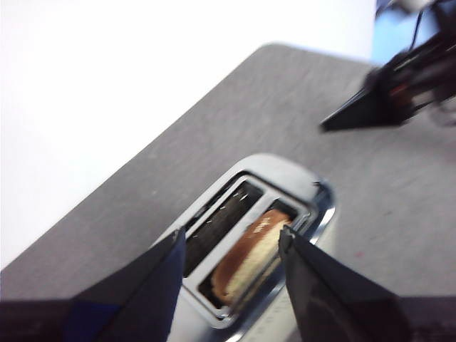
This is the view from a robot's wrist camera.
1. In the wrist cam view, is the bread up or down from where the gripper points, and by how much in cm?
10.9 centimeters down
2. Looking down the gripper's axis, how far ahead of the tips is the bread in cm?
14.6 centimeters
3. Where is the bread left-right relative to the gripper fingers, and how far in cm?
1.7 centimeters right
